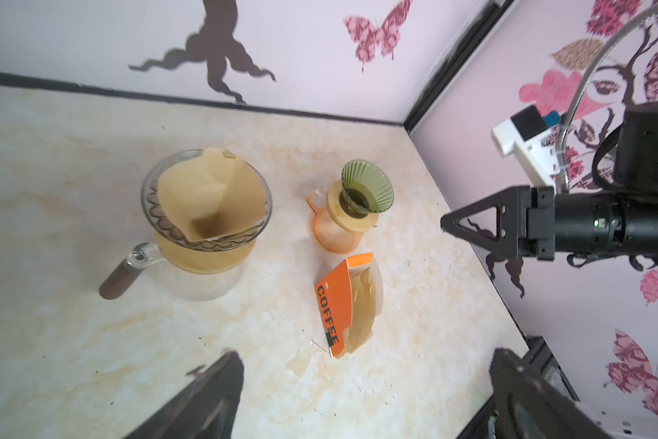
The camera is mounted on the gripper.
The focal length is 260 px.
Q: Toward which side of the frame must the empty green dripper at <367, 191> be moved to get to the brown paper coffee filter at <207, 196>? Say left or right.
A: left
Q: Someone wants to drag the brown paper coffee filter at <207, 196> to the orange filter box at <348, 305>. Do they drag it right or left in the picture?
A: right
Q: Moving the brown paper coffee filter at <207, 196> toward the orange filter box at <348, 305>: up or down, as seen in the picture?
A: down
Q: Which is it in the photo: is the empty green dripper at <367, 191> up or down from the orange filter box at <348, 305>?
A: up
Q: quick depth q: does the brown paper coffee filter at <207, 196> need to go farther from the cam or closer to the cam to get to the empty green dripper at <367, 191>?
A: farther
